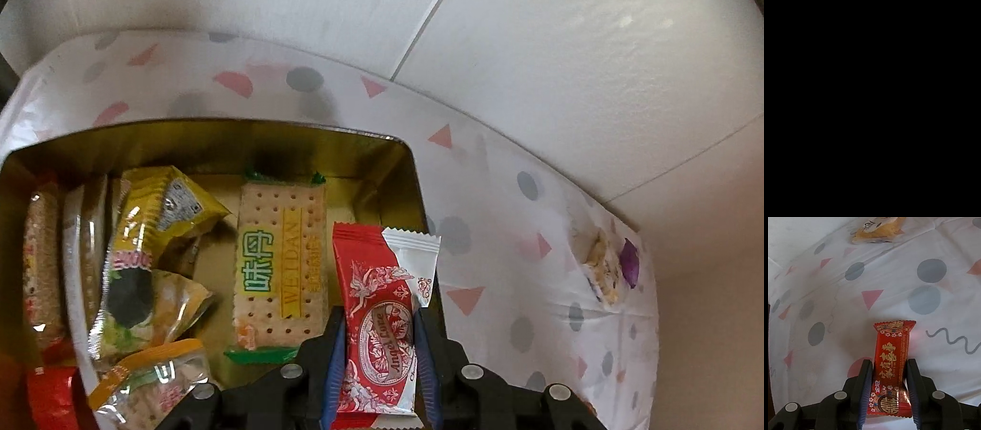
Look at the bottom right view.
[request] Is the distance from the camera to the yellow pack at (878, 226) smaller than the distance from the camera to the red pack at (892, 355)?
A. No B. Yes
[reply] A. No
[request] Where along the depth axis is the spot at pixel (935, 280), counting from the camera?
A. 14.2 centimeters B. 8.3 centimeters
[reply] A. 14.2 centimeters
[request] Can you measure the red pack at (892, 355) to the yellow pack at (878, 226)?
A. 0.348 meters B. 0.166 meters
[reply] B. 0.166 meters
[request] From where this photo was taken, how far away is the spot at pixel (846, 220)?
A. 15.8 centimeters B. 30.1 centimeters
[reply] B. 30.1 centimeters
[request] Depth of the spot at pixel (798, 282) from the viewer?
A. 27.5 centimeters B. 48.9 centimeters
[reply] A. 27.5 centimeters
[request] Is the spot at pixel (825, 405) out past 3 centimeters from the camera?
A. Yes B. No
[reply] A. Yes
